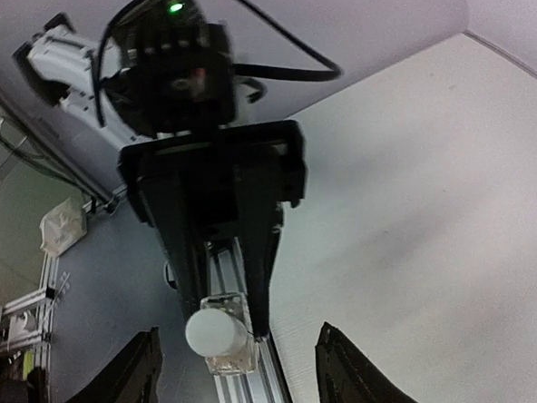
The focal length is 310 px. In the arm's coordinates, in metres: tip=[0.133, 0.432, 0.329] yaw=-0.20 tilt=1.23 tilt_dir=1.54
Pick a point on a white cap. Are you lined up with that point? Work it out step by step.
White cap: pixel (215, 334)
Spot straight below the gripper: (352, 387)
Gap right in the picture ≈ -0.015 m
Gap up in the picture ≈ 0.005 m
Picture right, in the arm's axes = (cos(yaw), sin(yaw)) = (cos(-0.20), sin(-0.20)) = (0.980, -0.199)
Picture up, in the arm's axes = (-sin(yaw), cos(yaw)) = (0.199, 0.980)
Move = gap right × picture right + gap up × picture up = -0.015 × (0.980, -0.199) + 0.005 × (0.199, 0.980) = (-0.014, 0.008) m
Goal = tip + move = (0.133, 0.432) + (-0.014, 0.008) = (0.119, 0.440) m
Distance to move = √((-0.014)² + 0.008²) = 0.016 m
Lined up (within 0.02 m)? 0.016 < 0.02, so yes
